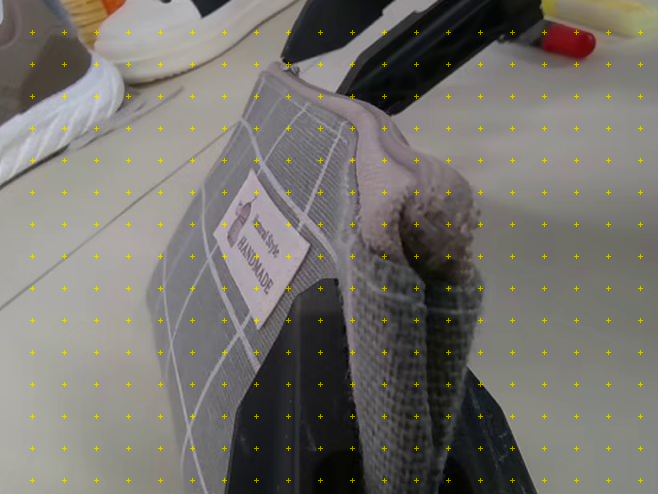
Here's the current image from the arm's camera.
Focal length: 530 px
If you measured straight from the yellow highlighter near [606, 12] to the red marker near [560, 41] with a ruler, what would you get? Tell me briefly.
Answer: Around 1.9 inches.
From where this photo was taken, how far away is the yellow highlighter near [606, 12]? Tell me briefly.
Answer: Roughly 14.2 inches.
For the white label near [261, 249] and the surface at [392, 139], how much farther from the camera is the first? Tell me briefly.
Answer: About 2.0 inches.
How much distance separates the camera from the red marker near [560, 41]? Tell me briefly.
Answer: Somewhere near 13.6 inches.
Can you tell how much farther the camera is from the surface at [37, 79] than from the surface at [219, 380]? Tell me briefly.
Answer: The gap is 9.5 inches.
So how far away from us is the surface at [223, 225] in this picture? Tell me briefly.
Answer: 6.4 inches.
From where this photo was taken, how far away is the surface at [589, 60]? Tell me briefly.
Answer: It's 13.2 inches away.
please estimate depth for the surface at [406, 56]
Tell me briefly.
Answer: Depth: 7.1 inches.
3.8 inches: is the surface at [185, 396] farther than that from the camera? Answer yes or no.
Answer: Yes.
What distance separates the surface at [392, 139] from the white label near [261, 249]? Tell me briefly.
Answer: Roughly 2.4 inches in a straight line.
